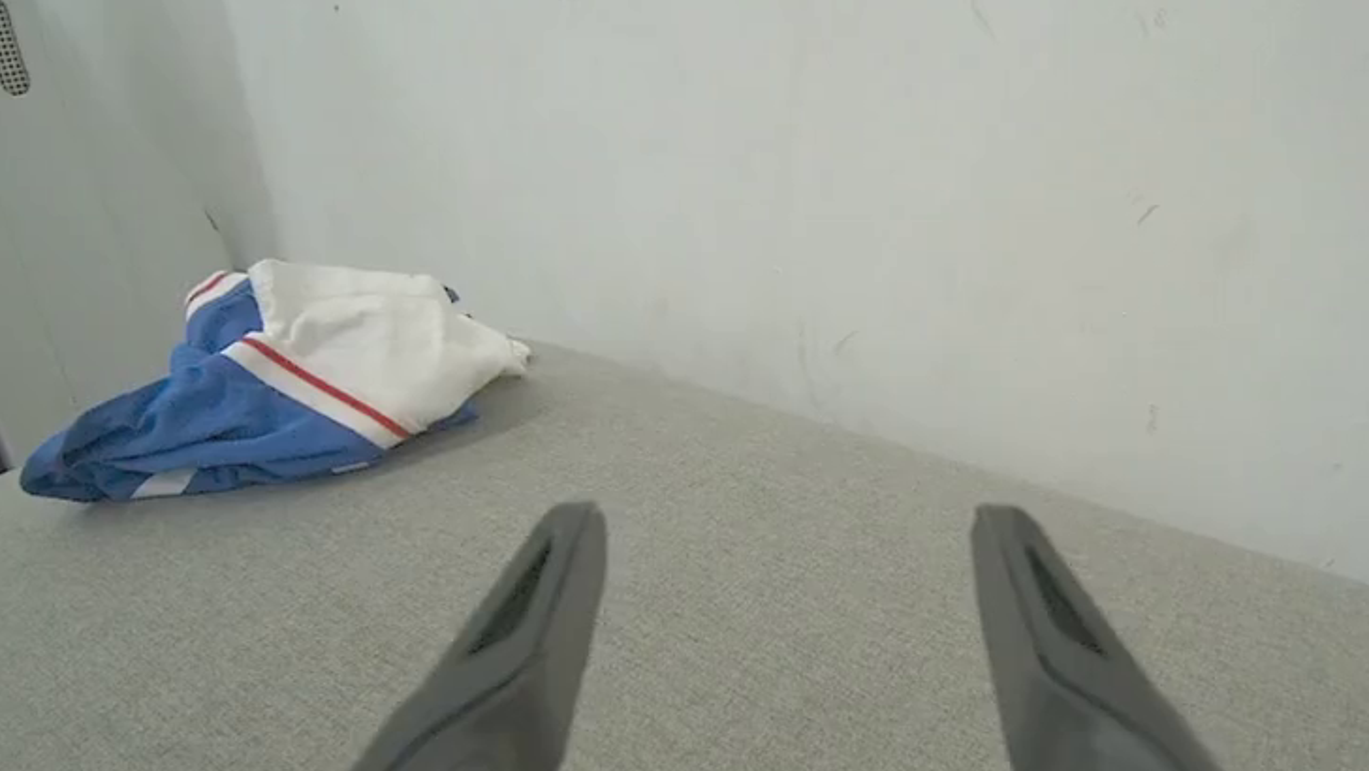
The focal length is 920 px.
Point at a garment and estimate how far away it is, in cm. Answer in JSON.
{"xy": [335, 361], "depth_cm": 45.2}
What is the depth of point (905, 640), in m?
0.335
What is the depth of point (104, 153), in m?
0.907
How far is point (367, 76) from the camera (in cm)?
86.0
